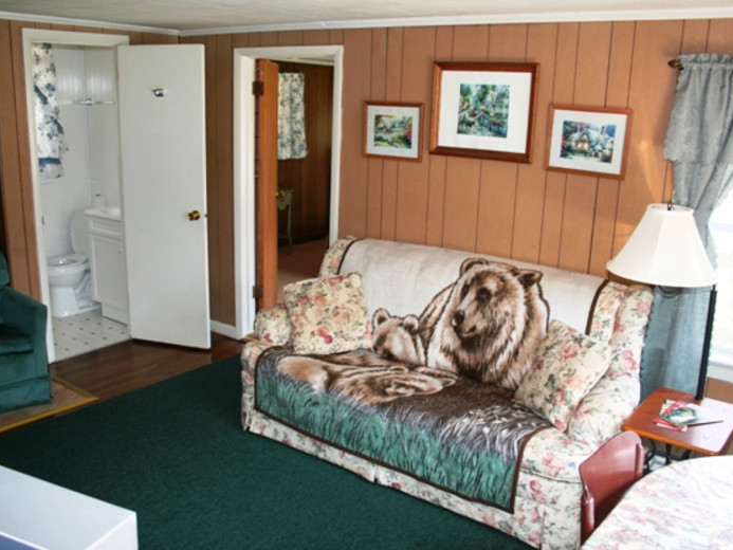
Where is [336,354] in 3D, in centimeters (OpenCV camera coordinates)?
(-16, 42, 372)

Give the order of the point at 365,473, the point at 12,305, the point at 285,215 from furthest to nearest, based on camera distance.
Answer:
the point at 285,215 → the point at 12,305 → the point at 365,473

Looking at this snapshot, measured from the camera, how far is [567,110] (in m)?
3.58

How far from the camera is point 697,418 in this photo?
9.31ft

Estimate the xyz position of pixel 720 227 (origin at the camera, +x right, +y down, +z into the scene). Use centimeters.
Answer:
(165, -22, 333)

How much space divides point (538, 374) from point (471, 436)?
0.42 metres

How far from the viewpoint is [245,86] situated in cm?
482

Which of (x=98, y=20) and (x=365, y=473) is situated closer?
(x=365, y=473)

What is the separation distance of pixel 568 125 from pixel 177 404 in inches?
104

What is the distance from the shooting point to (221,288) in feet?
17.3

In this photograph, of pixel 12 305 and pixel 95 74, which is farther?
pixel 95 74

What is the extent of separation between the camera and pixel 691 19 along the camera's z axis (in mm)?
3193

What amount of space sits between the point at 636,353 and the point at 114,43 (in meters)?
3.83

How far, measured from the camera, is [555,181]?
3693 mm

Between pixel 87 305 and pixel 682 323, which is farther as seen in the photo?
pixel 87 305

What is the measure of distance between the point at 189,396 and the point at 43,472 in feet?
3.37

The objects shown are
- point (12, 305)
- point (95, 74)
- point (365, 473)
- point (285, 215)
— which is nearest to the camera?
point (365, 473)

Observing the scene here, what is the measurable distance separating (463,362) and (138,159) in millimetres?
2746

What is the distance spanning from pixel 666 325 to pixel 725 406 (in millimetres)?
502

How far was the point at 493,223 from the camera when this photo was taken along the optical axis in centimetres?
392

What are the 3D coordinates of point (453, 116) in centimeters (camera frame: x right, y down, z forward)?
(49, -89, 398)

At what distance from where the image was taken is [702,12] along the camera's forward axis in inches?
123

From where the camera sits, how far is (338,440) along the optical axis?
3.30 m
